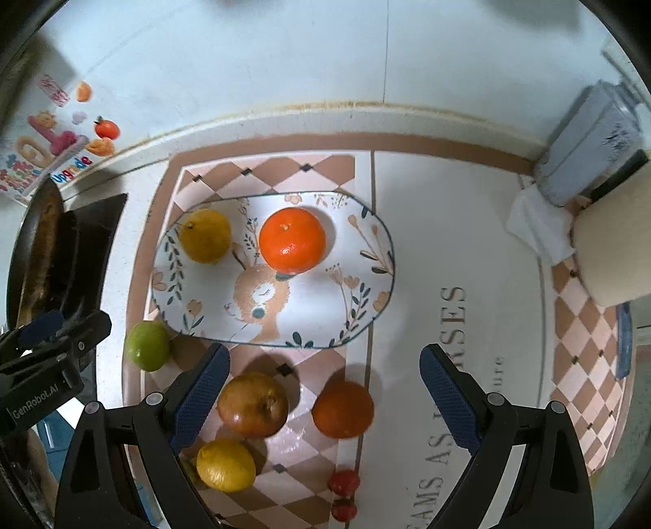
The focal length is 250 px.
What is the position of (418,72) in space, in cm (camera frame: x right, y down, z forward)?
(10.8, -23.3, 20.2)

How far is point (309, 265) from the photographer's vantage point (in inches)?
9.08

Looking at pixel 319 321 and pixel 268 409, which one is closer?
pixel 268 409

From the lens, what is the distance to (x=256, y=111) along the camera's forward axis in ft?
0.93

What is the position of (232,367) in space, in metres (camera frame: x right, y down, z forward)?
(-0.100, 0.101, 0.251)

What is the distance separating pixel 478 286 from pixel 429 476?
22.4cm

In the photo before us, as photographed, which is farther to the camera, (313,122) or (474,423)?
(313,122)

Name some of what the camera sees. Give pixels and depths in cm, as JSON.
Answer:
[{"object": "brownish apple", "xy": [253, 403], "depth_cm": 18.8}, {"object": "yellow lemon", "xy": [205, 234], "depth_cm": 22.9}, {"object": "orange", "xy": [292, 239], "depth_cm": 21.7}, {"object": "oval plate", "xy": [317, 321], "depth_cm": 24.2}, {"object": "green apple", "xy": [147, 345], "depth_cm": 22.3}, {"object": "mat", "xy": [317, 443], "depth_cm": 22.1}]

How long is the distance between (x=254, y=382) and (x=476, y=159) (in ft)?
1.26

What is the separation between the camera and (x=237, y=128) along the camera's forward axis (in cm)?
30.2

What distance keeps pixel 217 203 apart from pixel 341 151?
0.562 feet

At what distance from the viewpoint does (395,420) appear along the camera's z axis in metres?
0.22

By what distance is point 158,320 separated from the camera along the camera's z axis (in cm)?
27.5

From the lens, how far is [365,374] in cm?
23.5

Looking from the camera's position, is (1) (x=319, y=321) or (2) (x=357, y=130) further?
(2) (x=357, y=130)

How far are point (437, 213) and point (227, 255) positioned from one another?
249 mm

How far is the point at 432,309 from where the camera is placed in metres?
0.24

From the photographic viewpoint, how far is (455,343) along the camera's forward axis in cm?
23.1
